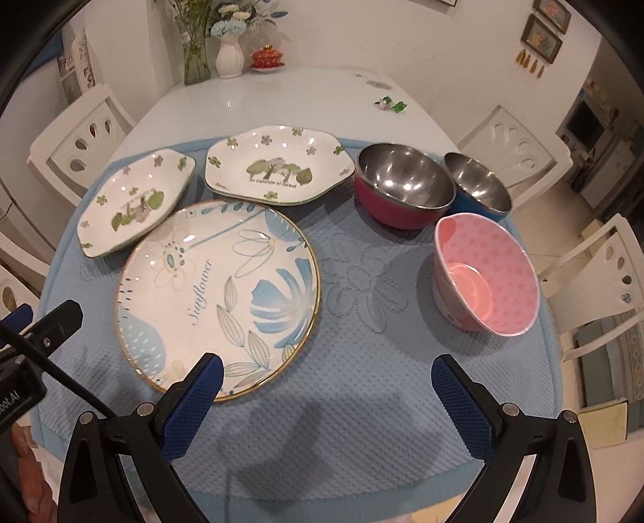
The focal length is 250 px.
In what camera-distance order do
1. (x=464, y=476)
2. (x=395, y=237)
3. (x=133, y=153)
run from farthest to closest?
(x=133, y=153) → (x=395, y=237) → (x=464, y=476)

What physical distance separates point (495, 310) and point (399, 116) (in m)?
0.491

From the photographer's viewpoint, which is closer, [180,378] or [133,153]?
[180,378]

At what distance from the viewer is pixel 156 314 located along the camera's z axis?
0.199m

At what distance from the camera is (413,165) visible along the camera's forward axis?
0.887 feet

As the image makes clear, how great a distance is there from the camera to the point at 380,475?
0.536 feet

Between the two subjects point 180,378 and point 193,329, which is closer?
point 180,378

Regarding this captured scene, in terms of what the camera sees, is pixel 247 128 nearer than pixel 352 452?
No

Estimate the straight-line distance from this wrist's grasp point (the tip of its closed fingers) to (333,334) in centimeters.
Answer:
8.9

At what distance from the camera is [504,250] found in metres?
0.227

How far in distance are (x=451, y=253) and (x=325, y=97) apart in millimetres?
489

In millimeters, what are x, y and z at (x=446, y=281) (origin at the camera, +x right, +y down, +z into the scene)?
(94, -3, 173)

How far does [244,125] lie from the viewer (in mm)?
375

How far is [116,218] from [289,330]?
293 millimetres

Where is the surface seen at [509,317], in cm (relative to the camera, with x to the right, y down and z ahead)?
(19.6, 3.4, 20.6)

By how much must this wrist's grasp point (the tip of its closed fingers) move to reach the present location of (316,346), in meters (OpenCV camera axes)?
(-0.007, 0.018, 0.082)

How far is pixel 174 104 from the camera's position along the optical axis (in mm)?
438

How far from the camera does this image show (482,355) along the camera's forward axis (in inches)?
8.71

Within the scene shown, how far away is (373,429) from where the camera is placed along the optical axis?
18.3 centimetres

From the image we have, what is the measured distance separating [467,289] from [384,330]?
0.119m

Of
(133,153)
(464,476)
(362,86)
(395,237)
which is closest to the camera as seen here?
(464,476)

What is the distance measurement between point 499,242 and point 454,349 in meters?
0.134

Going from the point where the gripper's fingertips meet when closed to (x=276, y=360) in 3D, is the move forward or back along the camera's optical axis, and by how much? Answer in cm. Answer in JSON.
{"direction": "forward", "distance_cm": 5.2}

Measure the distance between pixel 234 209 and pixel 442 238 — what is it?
21.9 centimetres

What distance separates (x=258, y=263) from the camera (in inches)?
9.34

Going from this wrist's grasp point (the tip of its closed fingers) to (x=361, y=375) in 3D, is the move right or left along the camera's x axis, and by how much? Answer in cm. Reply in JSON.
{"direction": "right", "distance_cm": 3.1}

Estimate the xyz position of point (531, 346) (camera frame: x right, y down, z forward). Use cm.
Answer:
(26.9, 7.9, 22.9)
